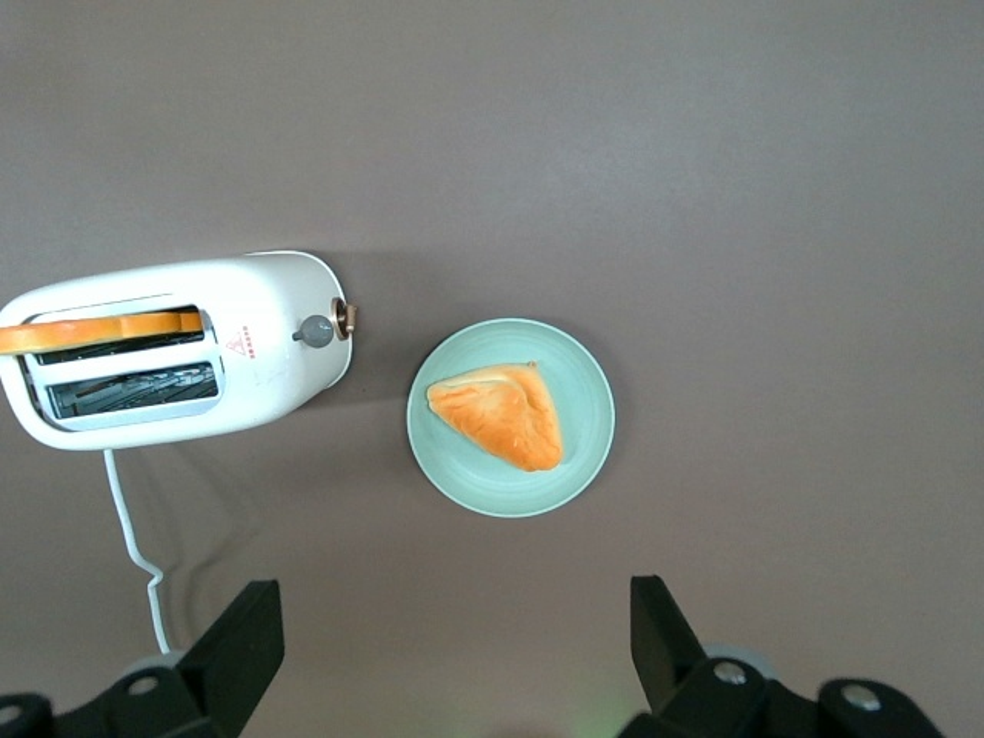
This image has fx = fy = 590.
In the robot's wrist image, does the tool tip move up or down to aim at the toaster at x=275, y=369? up
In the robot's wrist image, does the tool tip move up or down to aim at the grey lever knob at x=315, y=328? up
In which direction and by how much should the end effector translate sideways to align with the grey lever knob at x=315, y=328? left by 12.6 cm
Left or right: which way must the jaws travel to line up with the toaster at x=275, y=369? left
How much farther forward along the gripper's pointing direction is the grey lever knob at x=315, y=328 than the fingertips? 28.7 cm
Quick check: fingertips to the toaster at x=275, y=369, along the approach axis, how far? 27.4 cm
